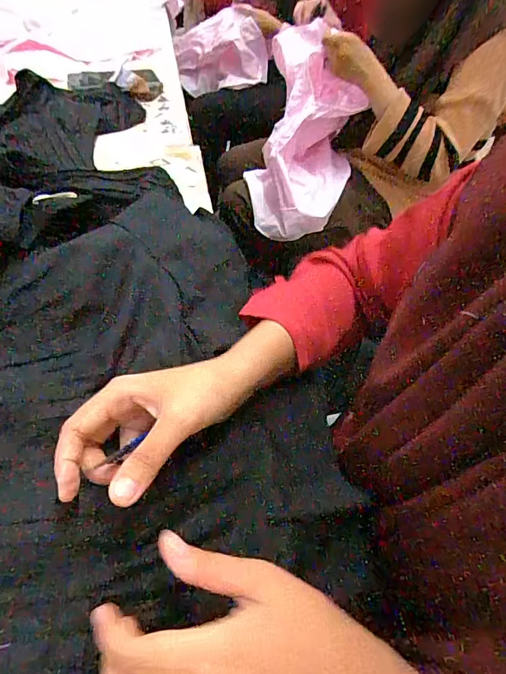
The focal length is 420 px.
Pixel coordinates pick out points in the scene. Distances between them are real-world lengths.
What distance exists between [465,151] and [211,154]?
29.41 inches

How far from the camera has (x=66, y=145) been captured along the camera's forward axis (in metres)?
0.599

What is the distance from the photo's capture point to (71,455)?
0.249m

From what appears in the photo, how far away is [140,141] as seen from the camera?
2.246ft

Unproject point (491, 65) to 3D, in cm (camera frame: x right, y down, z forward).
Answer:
(41.0, -46.7, 72.3)

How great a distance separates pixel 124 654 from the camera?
19.2cm

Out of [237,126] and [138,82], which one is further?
[237,126]

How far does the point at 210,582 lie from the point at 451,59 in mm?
902

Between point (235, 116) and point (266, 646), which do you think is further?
point (235, 116)

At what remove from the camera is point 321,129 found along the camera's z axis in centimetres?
88.6

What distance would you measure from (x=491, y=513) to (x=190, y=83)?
1444 millimetres

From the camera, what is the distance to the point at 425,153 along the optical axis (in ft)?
2.782

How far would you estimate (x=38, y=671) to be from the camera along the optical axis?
10.70 inches

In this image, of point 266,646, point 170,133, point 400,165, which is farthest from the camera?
point 400,165

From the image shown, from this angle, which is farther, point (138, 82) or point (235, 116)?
point (235, 116)

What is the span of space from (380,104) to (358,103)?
0.137 ft

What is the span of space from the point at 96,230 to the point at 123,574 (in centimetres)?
31.2

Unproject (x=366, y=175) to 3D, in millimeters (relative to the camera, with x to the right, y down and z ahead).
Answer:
(247, -352, 914)

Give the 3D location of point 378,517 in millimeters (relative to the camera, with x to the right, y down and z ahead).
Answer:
(91, 131, 304)

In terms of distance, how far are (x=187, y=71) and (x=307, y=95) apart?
664 millimetres

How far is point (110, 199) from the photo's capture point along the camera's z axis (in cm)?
48.7

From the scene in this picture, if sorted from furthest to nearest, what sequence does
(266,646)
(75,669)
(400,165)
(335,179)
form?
1. (335,179)
2. (400,165)
3. (75,669)
4. (266,646)

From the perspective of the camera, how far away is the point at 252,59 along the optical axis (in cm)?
120.1
